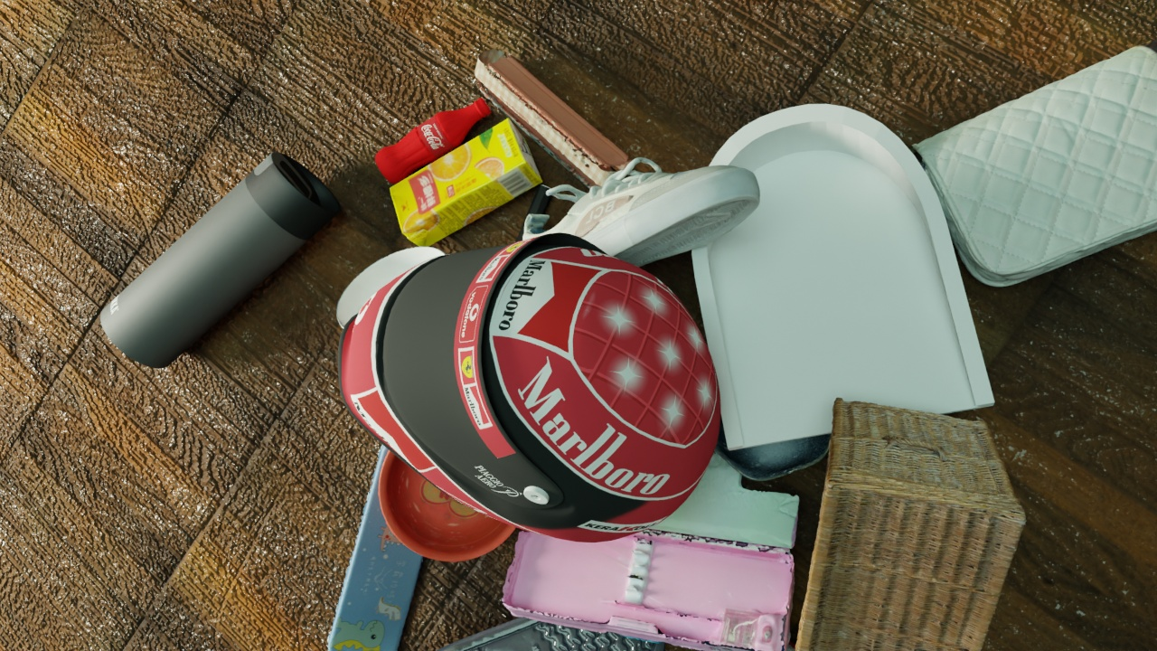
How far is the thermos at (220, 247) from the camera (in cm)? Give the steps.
Opposite edges: (121, 352), (313, 174)
Physical size parallel to the image plane ≈ 25.8 cm
Apparent size = √((313 - 121)² + (352 - 174)²) = 262 px
Focal length ≈ 830 px
Distance = focal length × physical size / apparent size = 830 × 25.8 / 262 = 81.7 cm
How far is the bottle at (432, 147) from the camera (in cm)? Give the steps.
Opposite edges: (380, 171), (487, 104)
Physical size parallel to the image plane ≈ 12.1 cm
Apparent size = √((487 - 380)² + (171 - 104)²) = 126 px
Distance = focal length × physical size / apparent size = 830 × 12.1 / 126 = 79.7 cm
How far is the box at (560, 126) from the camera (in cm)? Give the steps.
Opposite edges: (477, 60), (611, 173)
Physical size parallel to the image plane ≈ 16.2 cm
Apparent size = √((611 - 477)² + (173 - 60)²) = 175 px
Distance = focal length × physical size / apparent size = 830 × 16.2 / 175 = 76.8 cm
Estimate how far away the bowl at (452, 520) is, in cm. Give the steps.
Opposite edges: (380, 467), (504, 541)
Physical size parallel to the image plane ≈ 12.9 cm
Apparent size = √((504 - 380)² + (541 - 467)²) = 144 px
Distance = focal length × physical size / apparent size = 830 × 12.9 / 144 = 74.4 cm
